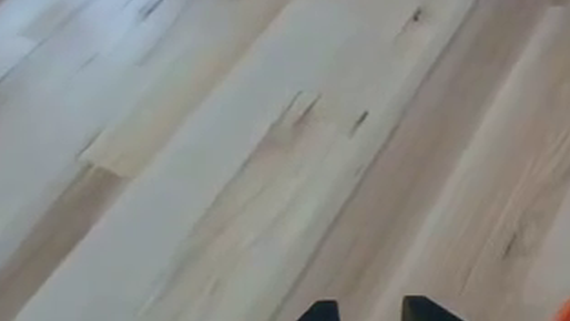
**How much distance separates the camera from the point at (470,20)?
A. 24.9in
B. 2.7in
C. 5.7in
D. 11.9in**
D

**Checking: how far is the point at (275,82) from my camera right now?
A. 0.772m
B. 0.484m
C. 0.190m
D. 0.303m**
D

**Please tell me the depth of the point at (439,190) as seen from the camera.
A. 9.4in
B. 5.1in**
A

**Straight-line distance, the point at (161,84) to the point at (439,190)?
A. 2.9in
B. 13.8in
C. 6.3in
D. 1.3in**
C

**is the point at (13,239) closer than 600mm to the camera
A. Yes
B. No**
A

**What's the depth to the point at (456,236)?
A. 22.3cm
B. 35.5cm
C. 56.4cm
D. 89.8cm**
A

